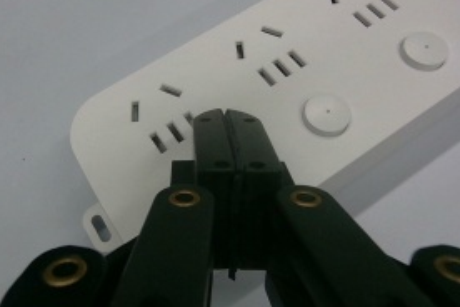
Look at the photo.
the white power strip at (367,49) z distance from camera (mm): 122
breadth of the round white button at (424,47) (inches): 0.6
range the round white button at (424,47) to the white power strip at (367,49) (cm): 1.8
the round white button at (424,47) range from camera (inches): 4.7
